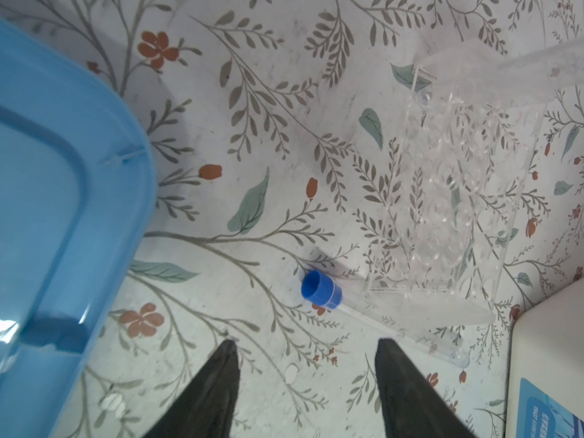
For the blue cap seen at (319, 290) and the light-blue lid seen at (41, 176) to be equally far from the camera by moving only the blue cap seen at (319, 290), should the blue cap seen at (319, 290) go toward the camera or away from the camera?
toward the camera

If something is placed just left of the light-blue lid seen at (41, 176) in the picture, is it on the side of the light-blue lid seen at (41, 176) that faces the blue cap seen at (319, 290)?
no

Reading this image like a line of Arabic text, which would you reach first, the light-blue lid seen at (41, 176) or the blue cap seen at (319, 290)?
the blue cap

First claim: the blue cap seen at (319, 290) is nearer the camera than the light-blue lid seen at (41, 176). Second claim: the light-blue lid seen at (41, 176) is nearer the camera than the blue cap seen at (319, 290). Which is false, the first claim or the second claim?
the first claim

